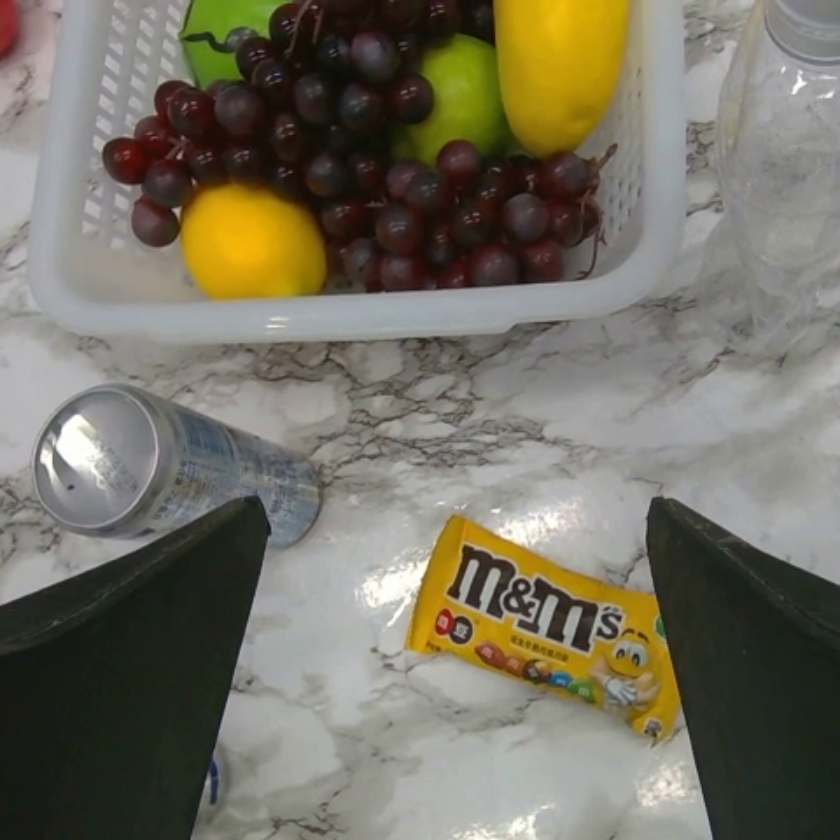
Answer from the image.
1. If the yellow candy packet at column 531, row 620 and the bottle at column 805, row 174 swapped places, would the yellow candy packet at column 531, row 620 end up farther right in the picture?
Yes
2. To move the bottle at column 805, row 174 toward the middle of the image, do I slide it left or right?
Left
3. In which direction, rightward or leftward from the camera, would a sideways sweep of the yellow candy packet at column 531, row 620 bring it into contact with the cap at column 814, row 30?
Rightward
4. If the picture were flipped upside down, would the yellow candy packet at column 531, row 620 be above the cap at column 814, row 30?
Yes
